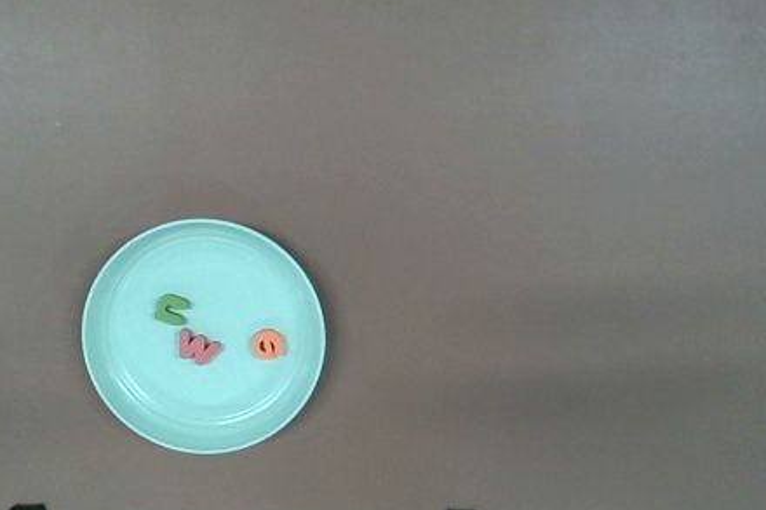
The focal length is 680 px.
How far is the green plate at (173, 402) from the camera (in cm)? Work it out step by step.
True size ≈ 19.9 cm
Opposite edges: (82, 336), (326, 336)
Size in the image = 326 − 82 = 244 px
Distance from the camera = focal length × true size / size in the image = 680 × 19.9 / 244 = 55.5 cm
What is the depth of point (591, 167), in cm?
54.1
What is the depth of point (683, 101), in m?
0.530
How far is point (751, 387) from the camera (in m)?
0.573
